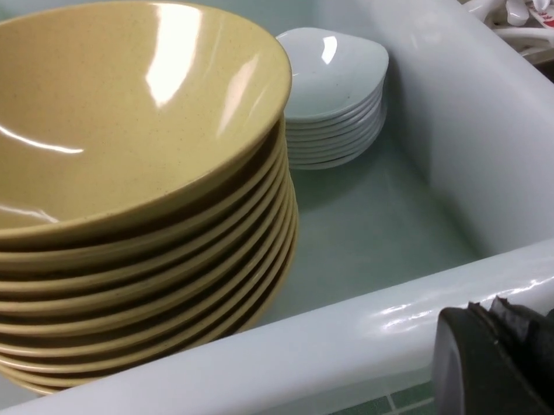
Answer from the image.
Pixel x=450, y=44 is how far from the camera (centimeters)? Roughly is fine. 35 cm.
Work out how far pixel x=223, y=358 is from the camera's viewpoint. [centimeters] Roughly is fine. 21 cm.
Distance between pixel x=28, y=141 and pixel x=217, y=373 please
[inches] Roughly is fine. 9 in.
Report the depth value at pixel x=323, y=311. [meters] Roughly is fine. 0.22 m.
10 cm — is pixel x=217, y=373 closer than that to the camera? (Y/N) N.
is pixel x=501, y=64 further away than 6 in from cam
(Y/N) Y.
